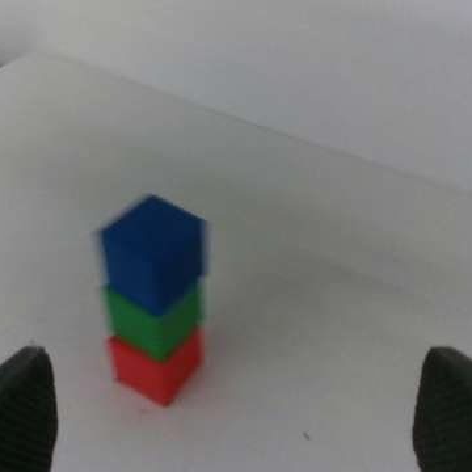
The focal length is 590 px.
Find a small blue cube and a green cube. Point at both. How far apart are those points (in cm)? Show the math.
Small blue cube: pixel (154, 237), depth ~ 36.4 cm
Green cube: pixel (154, 333), depth ~ 39.5 cm
Offset across the image ~ 6.4 cm
Depth offset = 39.5 - 36.4 = 3.1 cm
Straight-line distance = sqrt(offset across the image**2 + depth offset**2) = sqrt(6.4**2 + 3.1**2) = 7.1 cm
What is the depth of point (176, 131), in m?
0.720
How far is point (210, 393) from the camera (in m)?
0.451
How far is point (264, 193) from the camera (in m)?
0.631
